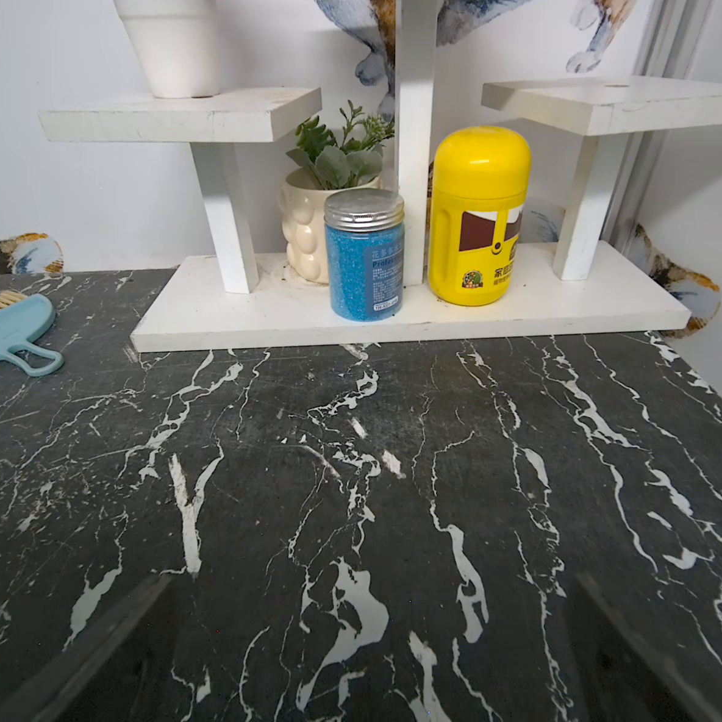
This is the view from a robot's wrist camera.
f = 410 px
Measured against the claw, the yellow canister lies right.
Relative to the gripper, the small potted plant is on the left.
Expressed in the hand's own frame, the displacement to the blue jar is 0.01 metres to the left, 0.01 metres up and 0.25 metres forward.
